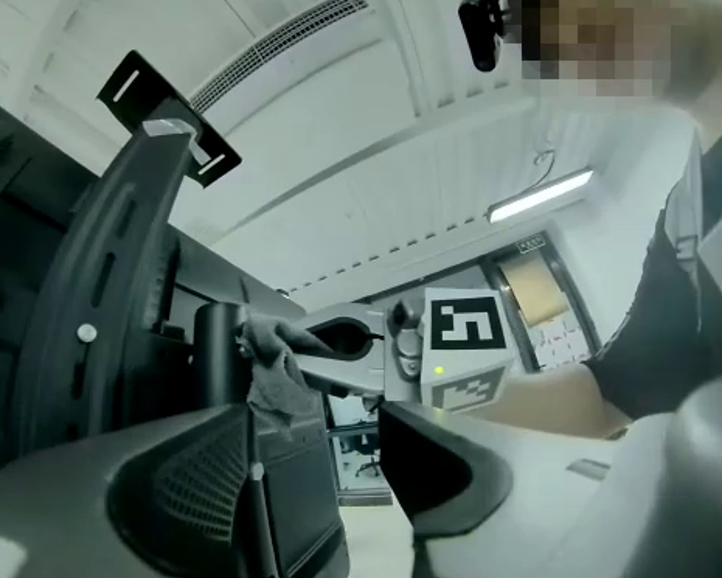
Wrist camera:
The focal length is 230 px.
In terms of distance from the camera, by what margin does the spot at (396, 163) exceed the spot at (362, 167)? Round it. Answer in a sentence.

From the viewpoint, the spot at (396, 163) is farther than the spot at (362, 167) by approximately 0.3 m.

So how far away from us is the spot at (466, 282) in this picture? Round it. Answer in a sentence.

From the viewpoint of this photo, the spot at (466, 282) is 3.2 m away.

Pick the nearer of the spot at (211, 325) and the spot at (522, 330). Answer in a sentence.

The spot at (211, 325) and the spot at (522, 330) differ in depth, and the closer of them is the spot at (211, 325).

